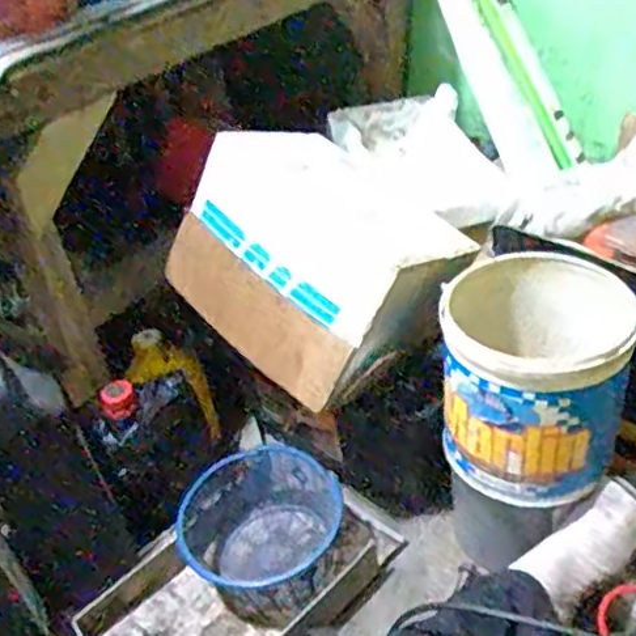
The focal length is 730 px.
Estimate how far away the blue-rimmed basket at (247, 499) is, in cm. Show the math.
Edge pixels: (177, 517), (343, 517)
Physical size: about 20.1 cm
Apparent size = 343 - 177 = 166 px
Distance from the camera = focal length * physical size / apparent size = 730 * 20.1 / 166 = 88.4 cm
